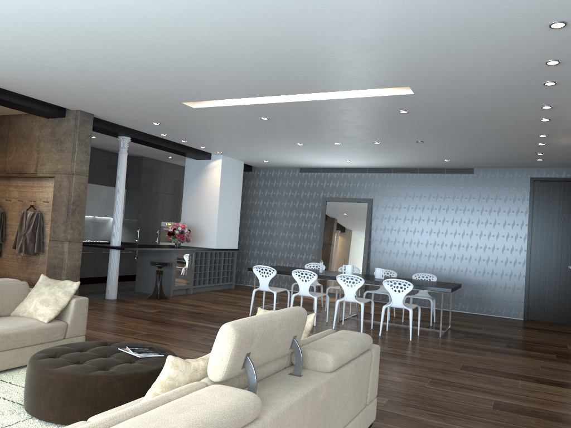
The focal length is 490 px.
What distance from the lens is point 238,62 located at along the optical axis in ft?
15.9

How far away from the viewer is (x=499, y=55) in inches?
166

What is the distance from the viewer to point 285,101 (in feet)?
20.3

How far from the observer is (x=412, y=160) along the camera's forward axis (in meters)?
9.90

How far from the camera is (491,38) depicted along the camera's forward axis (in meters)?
3.90

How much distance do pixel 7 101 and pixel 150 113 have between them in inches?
74.2

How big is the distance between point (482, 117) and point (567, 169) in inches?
174

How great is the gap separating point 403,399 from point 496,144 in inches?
197

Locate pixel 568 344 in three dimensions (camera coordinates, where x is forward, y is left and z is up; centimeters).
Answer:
(736, -421, -195)

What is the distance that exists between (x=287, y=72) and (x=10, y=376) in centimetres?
374

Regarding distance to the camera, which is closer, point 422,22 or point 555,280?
point 422,22

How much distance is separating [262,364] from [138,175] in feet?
33.4

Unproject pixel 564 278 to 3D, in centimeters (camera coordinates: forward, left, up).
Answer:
(951, -536, -125)

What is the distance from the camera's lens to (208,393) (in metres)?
1.94

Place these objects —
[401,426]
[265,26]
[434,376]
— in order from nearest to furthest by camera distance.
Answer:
[401,426]
[265,26]
[434,376]

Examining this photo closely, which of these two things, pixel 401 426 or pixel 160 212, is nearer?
pixel 401 426

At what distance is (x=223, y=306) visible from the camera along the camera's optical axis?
8.74 m

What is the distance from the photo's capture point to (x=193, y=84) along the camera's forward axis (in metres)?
5.71

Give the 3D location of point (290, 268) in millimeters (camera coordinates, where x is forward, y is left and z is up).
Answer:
(8991, -86, -999)

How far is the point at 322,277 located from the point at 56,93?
4.70 metres

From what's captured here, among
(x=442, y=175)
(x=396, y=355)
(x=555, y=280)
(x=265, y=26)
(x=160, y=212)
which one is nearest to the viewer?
(x=265, y=26)

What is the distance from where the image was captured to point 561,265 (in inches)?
376

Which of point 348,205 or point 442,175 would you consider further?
point 348,205
